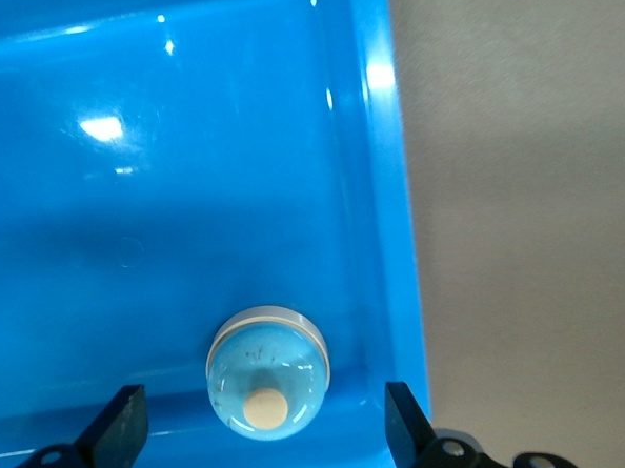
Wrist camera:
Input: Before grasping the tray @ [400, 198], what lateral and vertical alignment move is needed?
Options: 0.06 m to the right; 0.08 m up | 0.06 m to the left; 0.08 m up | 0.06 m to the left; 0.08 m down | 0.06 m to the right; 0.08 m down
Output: 0.06 m to the right; 0.08 m up
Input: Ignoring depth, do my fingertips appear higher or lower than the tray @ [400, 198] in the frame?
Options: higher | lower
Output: lower
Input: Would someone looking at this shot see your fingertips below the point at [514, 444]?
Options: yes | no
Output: no
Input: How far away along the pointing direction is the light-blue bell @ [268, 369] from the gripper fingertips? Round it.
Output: 0.02 m
